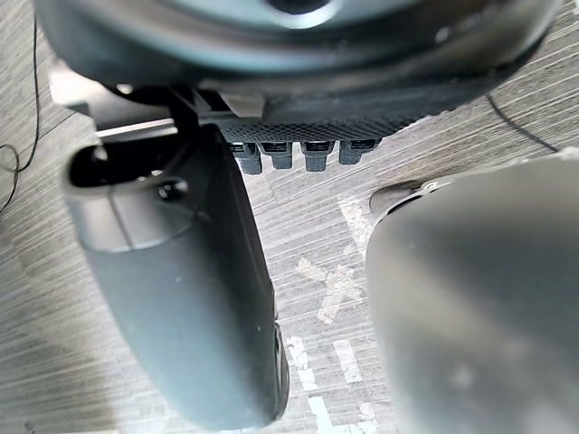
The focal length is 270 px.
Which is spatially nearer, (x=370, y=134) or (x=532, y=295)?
(x=370, y=134)

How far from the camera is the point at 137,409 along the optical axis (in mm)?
956

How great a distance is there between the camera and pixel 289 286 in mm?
738

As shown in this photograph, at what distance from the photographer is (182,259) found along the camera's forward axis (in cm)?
5.6

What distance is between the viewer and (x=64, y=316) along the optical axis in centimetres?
98.8

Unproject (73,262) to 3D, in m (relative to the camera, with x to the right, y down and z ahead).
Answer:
(-0.746, 0.140, 0.938)

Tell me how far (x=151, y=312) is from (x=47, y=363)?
1.45 metres

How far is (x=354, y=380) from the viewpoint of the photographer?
726 mm

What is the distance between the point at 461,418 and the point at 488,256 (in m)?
0.10

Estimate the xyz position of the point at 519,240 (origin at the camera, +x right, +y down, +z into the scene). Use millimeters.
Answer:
(129, 11, 159)

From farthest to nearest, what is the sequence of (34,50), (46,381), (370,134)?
(46,381) > (34,50) > (370,134)

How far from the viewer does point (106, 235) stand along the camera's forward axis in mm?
52

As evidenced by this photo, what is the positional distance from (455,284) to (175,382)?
162mm

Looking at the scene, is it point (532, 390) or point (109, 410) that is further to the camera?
point (109, 410)

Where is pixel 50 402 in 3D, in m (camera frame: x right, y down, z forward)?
(-0.974, 0.723, 1.086)

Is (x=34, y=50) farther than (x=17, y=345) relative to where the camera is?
No

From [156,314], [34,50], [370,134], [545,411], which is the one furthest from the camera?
[34,50]

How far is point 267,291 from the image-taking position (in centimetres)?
8.3

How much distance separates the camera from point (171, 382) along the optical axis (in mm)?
70

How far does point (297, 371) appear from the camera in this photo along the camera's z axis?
76.8 cm

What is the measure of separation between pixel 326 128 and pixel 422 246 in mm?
132

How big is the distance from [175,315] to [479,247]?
174mm

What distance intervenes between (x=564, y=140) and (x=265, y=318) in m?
0.72
